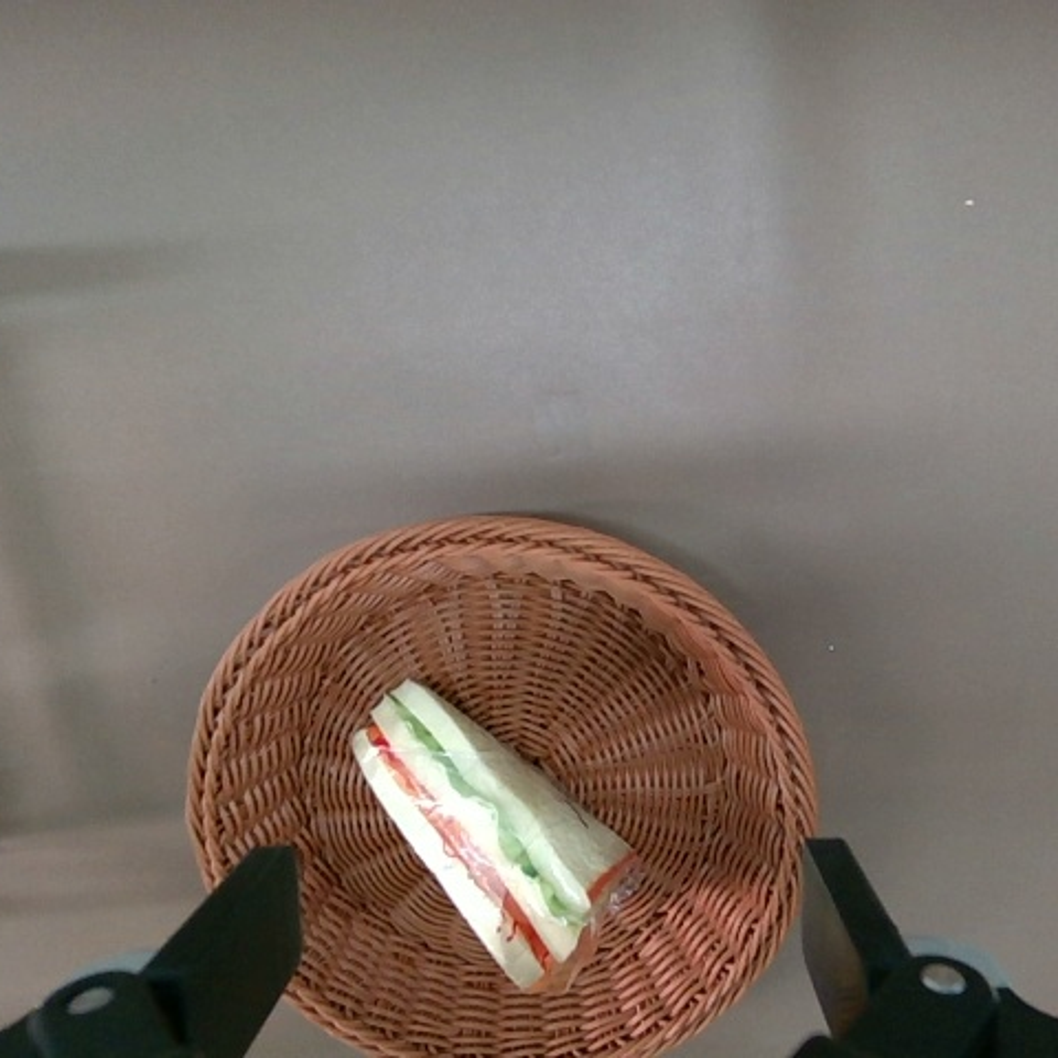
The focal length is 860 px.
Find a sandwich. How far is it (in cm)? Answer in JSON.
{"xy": [486, 834], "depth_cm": 36.3}
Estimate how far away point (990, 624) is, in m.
0.44
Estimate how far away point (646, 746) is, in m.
0.44
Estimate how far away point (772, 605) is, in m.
0.44
